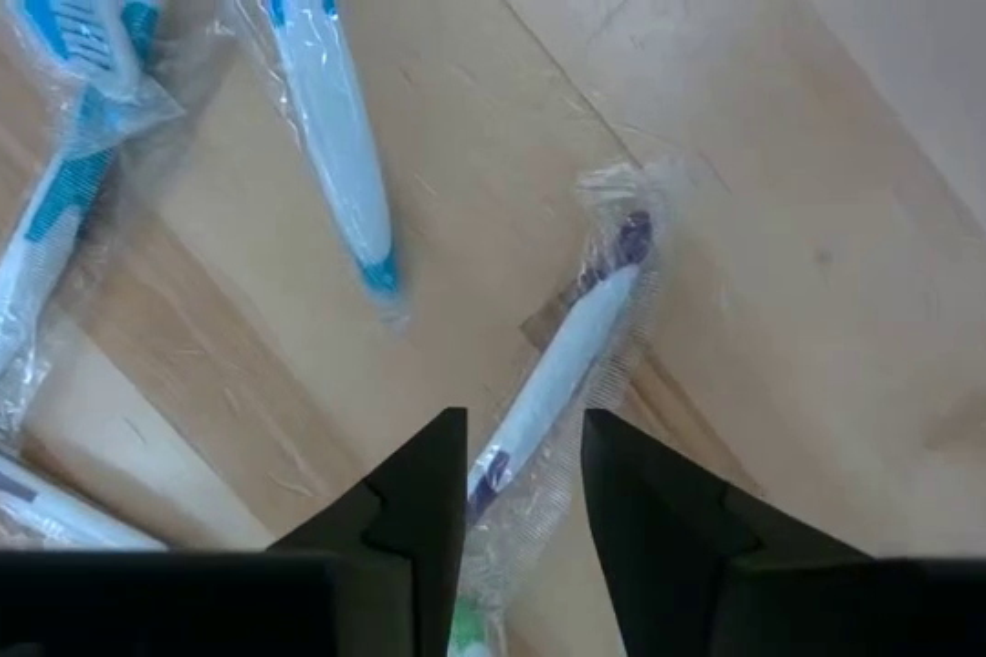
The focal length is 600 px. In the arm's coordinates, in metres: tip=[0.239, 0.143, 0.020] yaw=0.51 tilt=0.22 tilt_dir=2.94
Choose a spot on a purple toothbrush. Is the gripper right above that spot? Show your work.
Purple toothbrush: at (565, 371)
Spot straight below the gripper: (537, 380)
Error right in the image ≈ 0.006 m
Error up in the image ≈ 0.002 m
Image right, in the arm's axes = (cos(yaw), sin(yaw)) = (cos(0.51), sin(0.51)) = (0.873, 0.488)
Image up, in the arm's axes = (-sin(yaw), cos(yaw)) = (-0.488, 0.873)
Move = error right × image right + error up × image up = 0.006 × (0.873, 0.488) + 0.002 × (-0.488, 0.873) = (0.004, 0.005) m
New position = tip + move = (0.239, 0.143) + (0.004, 0.005) = (0.243, 0.148) m
Length of the move = √(0.004² + 0.005²) = 0.006 m
Lined up (within 0.02 m)? 0.006 < 0.02, so yes
